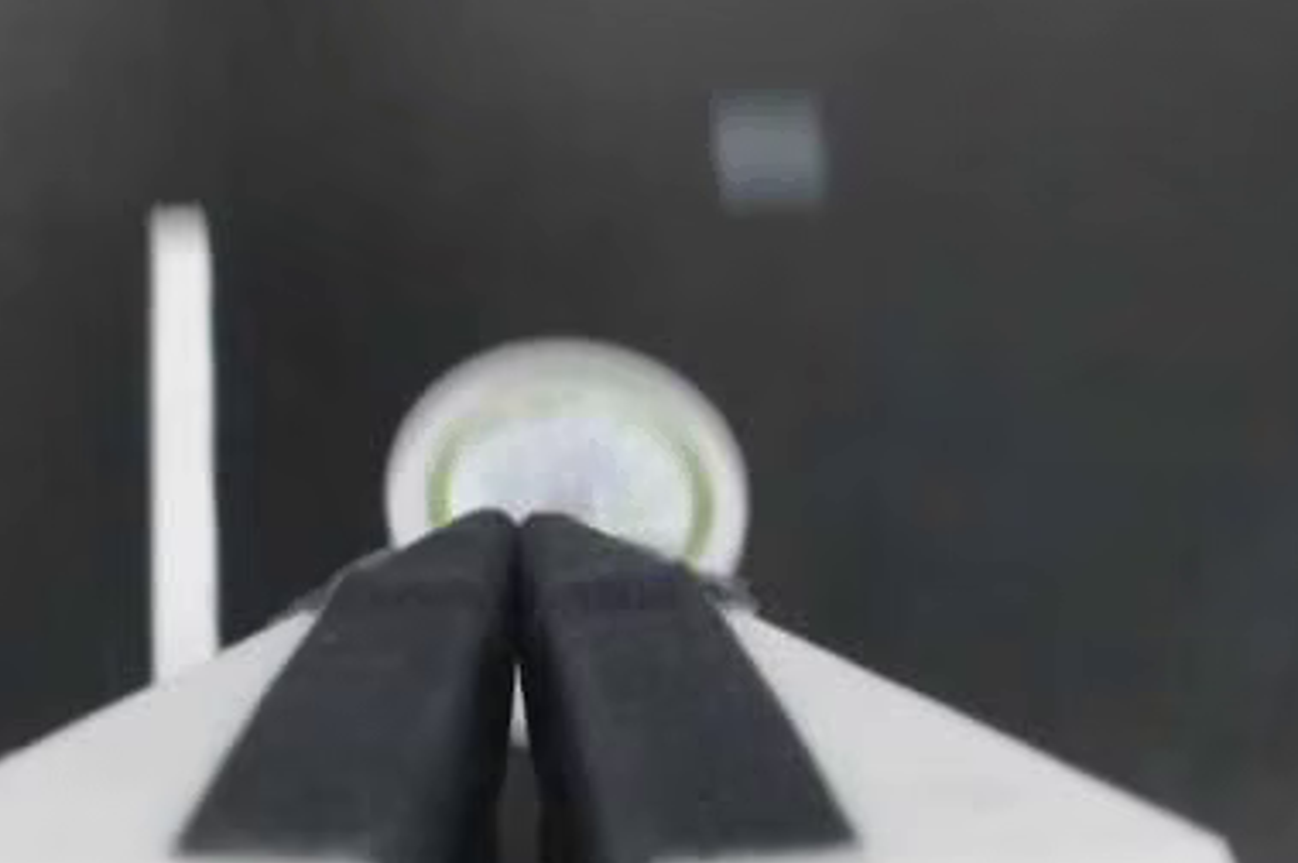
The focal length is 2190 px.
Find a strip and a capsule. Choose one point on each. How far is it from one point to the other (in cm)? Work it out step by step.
Strip: pixel (179, 440), depth: about 35.2 cm
Capsule: pixel (566, 453), depth: about 35.0 cm
Difference across the image: about 6.2 cm
Depth difference = 35.2 - 35.0 = 0.2 cm
Total distance = sqrt(difference across the image^2 + depth difference^2) = sqrt(6.2^2 + 0.2^2) = 6.2 cm
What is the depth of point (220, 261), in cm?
37.3
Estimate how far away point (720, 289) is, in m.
0.372
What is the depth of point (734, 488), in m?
0.348
